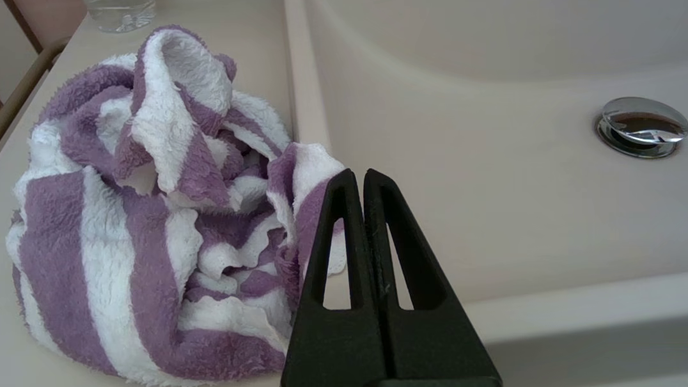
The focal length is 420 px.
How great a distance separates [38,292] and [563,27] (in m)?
0.453

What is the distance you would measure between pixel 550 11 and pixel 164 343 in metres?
0.415

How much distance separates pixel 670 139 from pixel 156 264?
0.390 meters

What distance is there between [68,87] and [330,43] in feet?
0.727

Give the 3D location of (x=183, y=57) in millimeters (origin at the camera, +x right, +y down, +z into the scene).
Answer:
(-68, -58, 175)

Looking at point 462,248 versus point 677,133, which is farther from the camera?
point 677,133

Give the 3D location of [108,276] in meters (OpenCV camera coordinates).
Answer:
(-0.106, 0.037, 0.180)

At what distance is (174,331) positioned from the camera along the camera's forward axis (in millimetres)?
164

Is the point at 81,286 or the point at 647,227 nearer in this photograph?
the point at 81,286

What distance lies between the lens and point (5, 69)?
47.5 cm

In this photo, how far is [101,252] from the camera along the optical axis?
0.189 meters

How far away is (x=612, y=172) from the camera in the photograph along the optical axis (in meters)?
0.334

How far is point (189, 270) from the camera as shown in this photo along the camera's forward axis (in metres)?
0.174

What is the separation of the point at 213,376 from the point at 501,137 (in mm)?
300

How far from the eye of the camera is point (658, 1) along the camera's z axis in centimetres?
39.2

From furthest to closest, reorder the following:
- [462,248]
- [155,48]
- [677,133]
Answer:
[677,133], [462,248], [155,48]

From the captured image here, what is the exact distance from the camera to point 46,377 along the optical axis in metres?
0.179

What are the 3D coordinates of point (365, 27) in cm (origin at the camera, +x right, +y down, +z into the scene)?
(1.9, -15.2, 38.5)

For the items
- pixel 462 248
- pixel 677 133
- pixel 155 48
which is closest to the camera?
pixel 155 48

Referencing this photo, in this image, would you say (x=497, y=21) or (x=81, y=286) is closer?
(x=81, y=286)

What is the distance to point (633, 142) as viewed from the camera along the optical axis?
351 mm

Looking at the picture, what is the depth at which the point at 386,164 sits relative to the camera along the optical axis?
1.104ft

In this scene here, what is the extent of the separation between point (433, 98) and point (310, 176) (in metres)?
0.259
